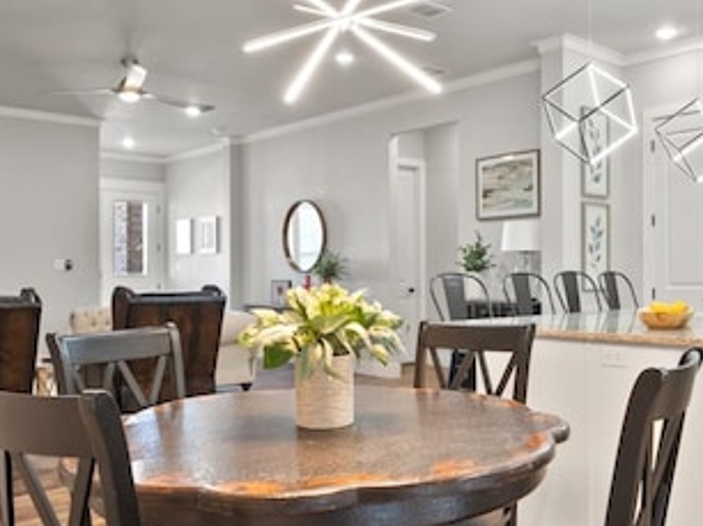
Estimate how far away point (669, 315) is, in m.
3.01
